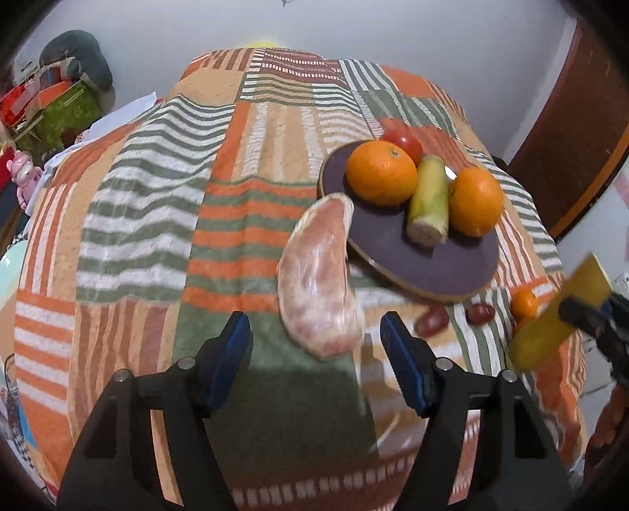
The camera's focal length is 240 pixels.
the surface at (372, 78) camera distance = 42.0cm
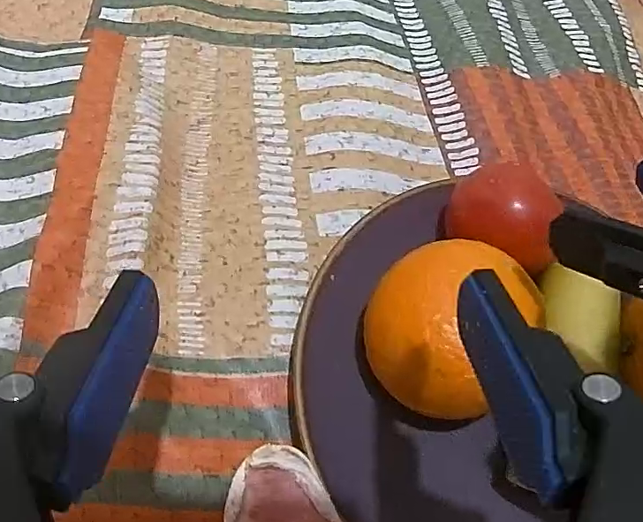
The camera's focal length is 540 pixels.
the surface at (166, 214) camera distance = 21.8cm
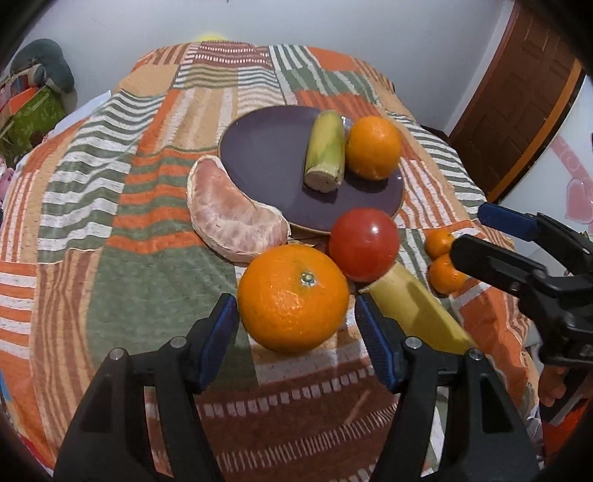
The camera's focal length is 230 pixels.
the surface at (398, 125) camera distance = 34.6cm
